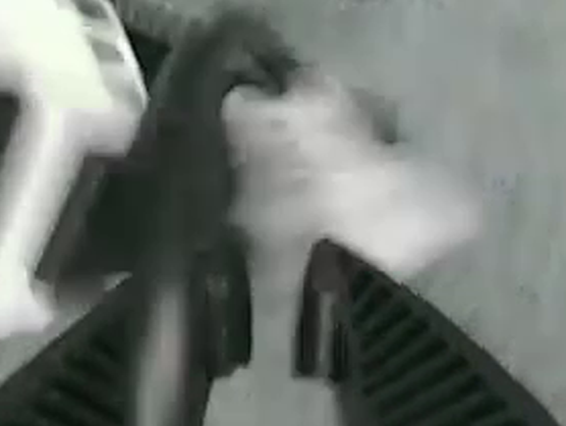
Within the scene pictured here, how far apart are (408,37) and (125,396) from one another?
0.24 meters

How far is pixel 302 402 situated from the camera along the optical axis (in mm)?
326

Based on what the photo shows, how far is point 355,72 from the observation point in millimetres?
313

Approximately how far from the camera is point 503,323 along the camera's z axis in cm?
34.6

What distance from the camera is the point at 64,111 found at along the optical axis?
103 mm

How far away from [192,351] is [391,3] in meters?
0.23

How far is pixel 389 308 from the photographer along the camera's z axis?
11.2 cm

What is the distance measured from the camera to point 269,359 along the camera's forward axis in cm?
32.1

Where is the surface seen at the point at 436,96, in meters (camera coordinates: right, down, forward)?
(0.055, -0.041, 0.324)

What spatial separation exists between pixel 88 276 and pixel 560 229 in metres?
0.27

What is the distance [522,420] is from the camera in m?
0.09

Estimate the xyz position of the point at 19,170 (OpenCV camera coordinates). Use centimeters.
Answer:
(-2.9, -0.5, 10.5)

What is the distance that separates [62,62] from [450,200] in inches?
9.53

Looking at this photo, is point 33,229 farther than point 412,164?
No

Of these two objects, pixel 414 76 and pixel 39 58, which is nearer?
pixel 39 58

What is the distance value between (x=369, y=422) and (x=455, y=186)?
0.24 m

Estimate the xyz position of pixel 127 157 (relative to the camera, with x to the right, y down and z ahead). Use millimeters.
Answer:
(-19, -7, 112)

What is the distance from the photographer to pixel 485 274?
340 mm

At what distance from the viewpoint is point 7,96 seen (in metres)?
0.10

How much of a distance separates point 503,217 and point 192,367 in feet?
0.82
